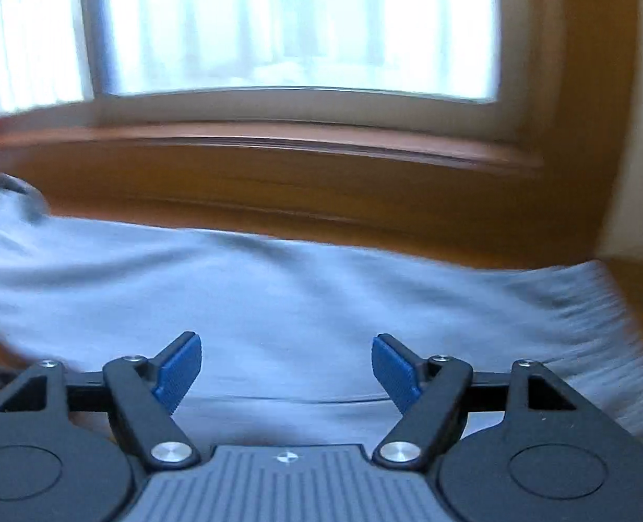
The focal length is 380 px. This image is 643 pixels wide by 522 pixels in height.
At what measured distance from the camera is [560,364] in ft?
0.703

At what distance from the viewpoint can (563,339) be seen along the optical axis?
232 mm

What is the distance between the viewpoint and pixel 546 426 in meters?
0.060

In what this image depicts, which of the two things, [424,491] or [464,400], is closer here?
[424,491]

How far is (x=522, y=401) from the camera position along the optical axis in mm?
71

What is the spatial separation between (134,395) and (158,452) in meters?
0.020

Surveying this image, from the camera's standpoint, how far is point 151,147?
1.477 feet

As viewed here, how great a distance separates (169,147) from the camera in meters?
0.442

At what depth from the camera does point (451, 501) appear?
46 mm

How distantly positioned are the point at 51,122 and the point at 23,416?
832 mm

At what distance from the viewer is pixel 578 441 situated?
54 millimetres

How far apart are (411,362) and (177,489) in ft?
0.222

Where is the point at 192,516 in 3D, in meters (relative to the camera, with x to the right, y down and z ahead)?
(-0.017, 0.036, 0.042)

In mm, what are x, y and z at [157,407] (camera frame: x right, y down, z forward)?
(-33, 30, 69)

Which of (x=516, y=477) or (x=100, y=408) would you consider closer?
(x=516, y=477)

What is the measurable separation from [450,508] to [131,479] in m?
0.048

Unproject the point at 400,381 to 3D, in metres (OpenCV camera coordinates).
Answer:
(0.022, 0.033, 0.100)

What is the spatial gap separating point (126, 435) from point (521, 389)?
0.085 meters

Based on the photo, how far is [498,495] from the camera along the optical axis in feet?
0.148

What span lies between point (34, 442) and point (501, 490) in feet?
0.253
